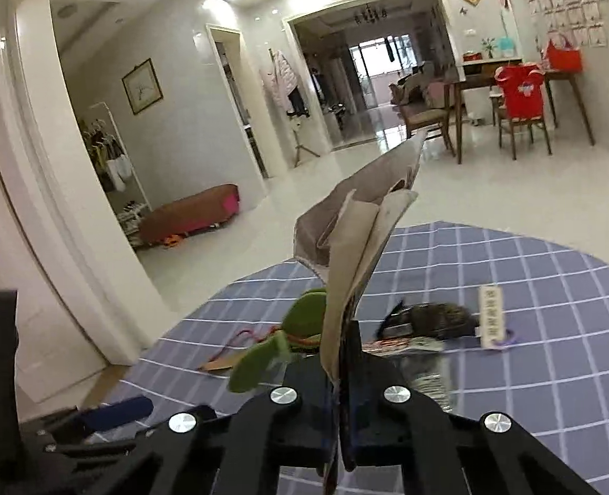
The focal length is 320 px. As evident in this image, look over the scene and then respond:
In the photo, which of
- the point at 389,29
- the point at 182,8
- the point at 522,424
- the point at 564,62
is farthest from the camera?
the point at 389,29

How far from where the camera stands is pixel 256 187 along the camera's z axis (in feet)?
10.863

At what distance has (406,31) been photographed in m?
3.971

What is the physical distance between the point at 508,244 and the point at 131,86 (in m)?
3.697

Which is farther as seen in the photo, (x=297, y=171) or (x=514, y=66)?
(x=297, y=171)

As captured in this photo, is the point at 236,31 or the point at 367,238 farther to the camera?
the point at 236,31

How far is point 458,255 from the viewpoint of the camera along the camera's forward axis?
0.970ft

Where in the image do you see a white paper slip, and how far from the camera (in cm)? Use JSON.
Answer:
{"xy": [492, 317], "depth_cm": 21.2}

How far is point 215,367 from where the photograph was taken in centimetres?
28.2

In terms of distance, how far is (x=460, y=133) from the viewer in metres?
2.369

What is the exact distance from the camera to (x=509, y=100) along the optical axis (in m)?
1.970

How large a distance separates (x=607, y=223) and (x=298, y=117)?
380.6 cm

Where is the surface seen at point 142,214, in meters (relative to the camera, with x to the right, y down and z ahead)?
(-1.905, -0.388, 3.456)

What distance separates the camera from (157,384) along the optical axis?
0.281 m

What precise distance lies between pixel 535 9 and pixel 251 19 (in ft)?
11.634

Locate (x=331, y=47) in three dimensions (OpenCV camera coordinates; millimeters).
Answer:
(339, -3112, 4341)

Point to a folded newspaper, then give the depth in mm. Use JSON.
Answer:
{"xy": [364, 236], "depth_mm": 95}

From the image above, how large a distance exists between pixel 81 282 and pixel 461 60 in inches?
177.87

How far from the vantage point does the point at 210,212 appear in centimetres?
307.9
